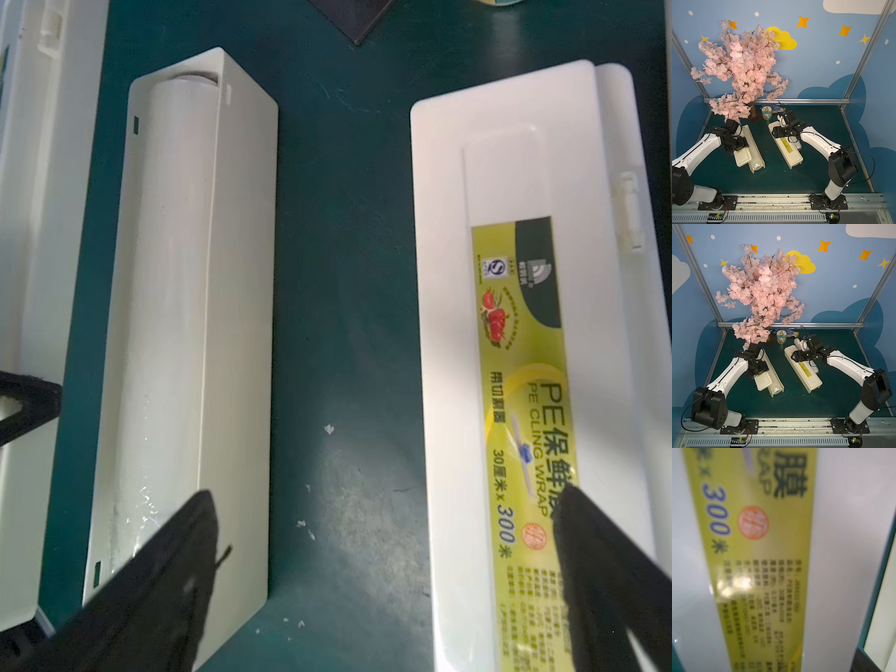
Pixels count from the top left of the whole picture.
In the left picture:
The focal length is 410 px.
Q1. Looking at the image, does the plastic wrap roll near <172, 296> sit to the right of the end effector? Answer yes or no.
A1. No

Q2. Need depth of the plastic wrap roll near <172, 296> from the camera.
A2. 25.1 centimetres

